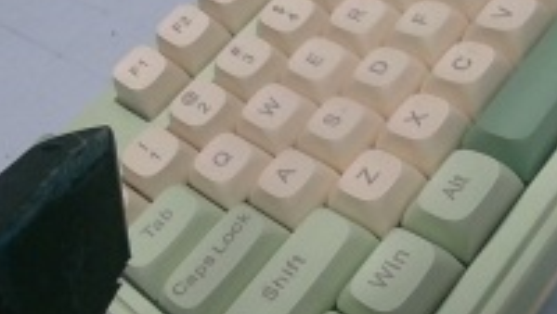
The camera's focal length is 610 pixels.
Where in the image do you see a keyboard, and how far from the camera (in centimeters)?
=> column 382, row 51, 16 cm
